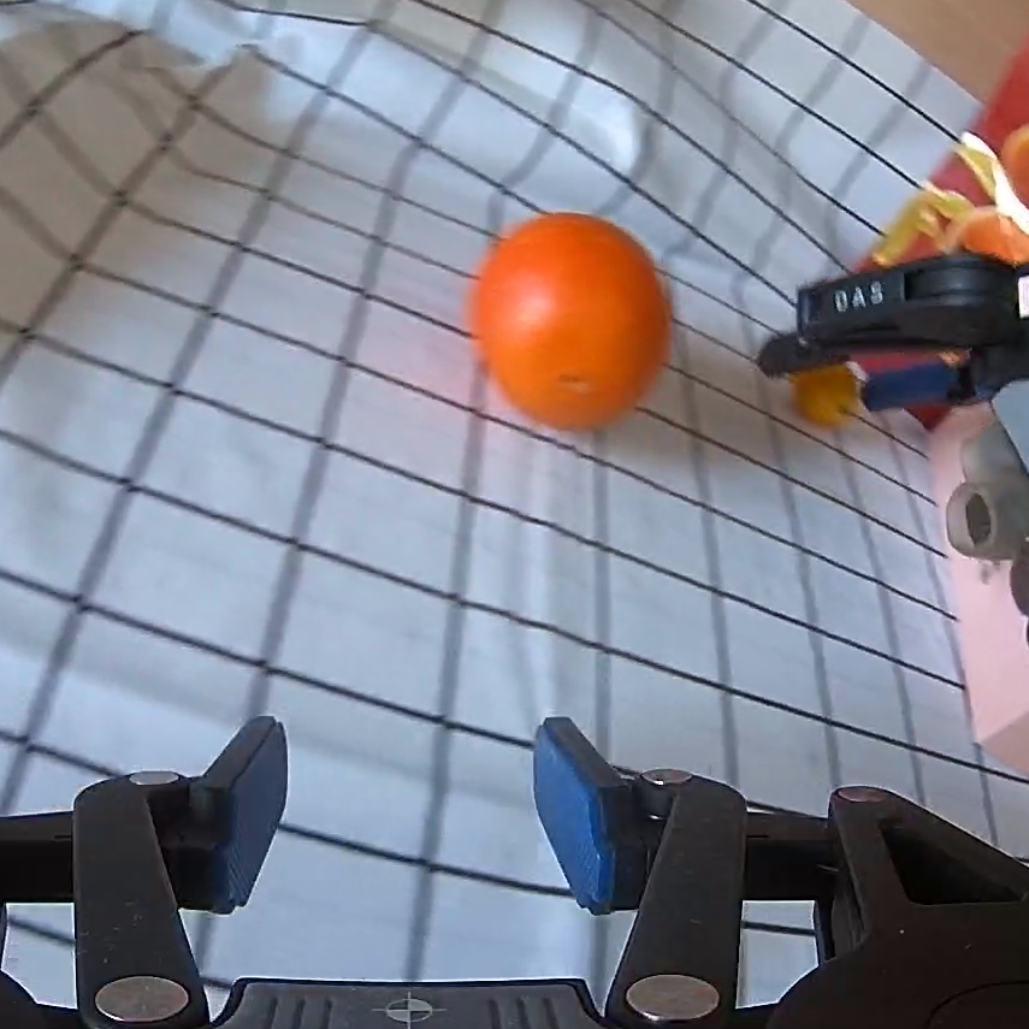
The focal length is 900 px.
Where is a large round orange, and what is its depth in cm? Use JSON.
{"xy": [573, 319], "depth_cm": 26.6}
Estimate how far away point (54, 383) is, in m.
0.243
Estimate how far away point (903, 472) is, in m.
0.414
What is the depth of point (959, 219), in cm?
39.3
